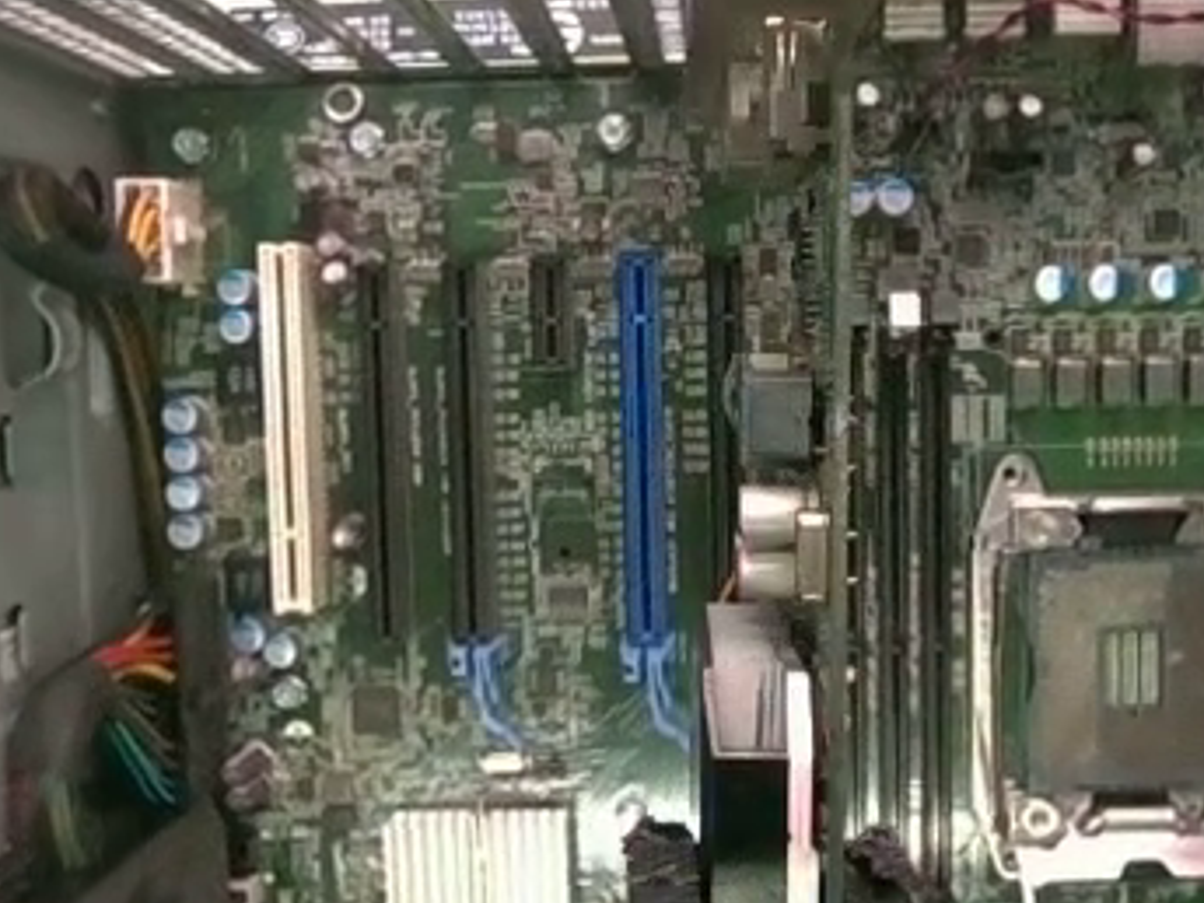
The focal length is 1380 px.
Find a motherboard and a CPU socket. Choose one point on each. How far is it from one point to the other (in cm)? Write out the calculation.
Motherboard: pixel (533, 477), depth ≈ 32.9 cm
CPU socket: pixel (1146, 670), depth ≈ 33.0 cm
Gap in the image plane ≈ 15.4 cm
Depth gap = 33.0 − 32.9 = 0.1 cm
Distance = √(gap in the image plane² + depth gap²) = √(15.4² + 0.1²) = 15.4 cm
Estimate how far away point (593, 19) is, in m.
0.272
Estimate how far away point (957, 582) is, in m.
0.329
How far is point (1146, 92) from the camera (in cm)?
32.0
